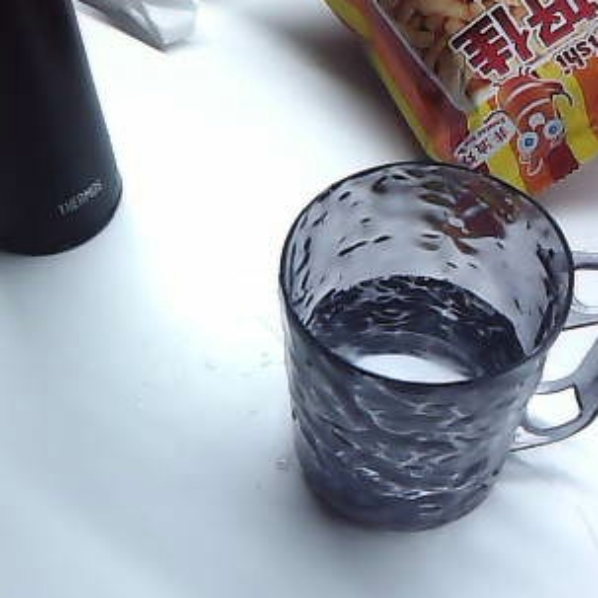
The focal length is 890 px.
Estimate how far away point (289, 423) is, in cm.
32.4
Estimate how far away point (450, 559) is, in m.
0.29
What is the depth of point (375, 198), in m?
0.27
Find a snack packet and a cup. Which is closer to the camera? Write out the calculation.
Snack packet: at (527, 26), depth: about 34.6 cm
Cup: at (427, 277), depth: about 29.4 cm
Compare the depths: 29.4 < 34.6
Closer: cup
